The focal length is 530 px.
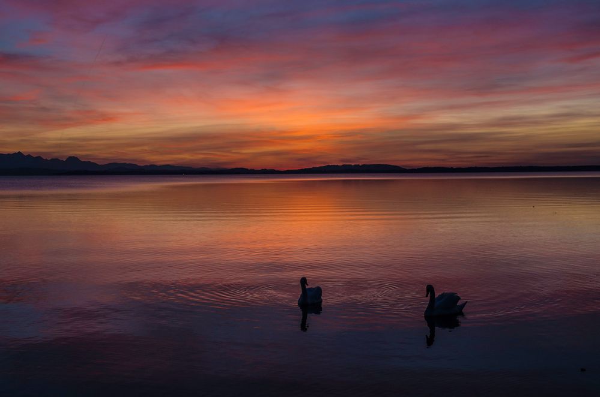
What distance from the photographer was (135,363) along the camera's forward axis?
1325 centimetres

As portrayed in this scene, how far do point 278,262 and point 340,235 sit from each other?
1004 centimetres

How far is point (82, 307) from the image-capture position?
17953 mm

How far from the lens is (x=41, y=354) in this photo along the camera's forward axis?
13.8 metres

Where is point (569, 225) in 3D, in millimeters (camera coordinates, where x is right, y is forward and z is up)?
(19999, 39531, -2031)

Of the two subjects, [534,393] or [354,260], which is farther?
[354,260]

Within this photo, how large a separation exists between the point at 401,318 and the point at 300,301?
3389mm

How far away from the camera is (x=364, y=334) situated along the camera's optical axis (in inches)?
598

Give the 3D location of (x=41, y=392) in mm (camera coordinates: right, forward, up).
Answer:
(-5698, 11734, -4287)

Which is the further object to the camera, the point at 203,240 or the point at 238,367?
the point at 203,240

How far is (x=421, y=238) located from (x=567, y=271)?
1101 centimetres

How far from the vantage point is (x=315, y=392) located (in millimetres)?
11711

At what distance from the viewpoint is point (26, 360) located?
1337cm

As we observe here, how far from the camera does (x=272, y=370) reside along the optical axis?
12914 millimetres

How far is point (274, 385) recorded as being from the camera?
12.1 meters

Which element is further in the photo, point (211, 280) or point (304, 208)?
point (304, 208)

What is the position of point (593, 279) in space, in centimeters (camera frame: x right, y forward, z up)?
(1192, 2158, -330)

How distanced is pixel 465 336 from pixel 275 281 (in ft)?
28.4

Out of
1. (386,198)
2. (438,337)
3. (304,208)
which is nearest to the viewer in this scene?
(438,337)

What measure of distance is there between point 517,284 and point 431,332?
710cm

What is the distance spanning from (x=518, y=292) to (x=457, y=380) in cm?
852

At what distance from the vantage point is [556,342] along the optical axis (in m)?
14.5

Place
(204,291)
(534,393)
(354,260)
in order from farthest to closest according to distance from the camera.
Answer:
(354,260) → (204,291) → (534,393)
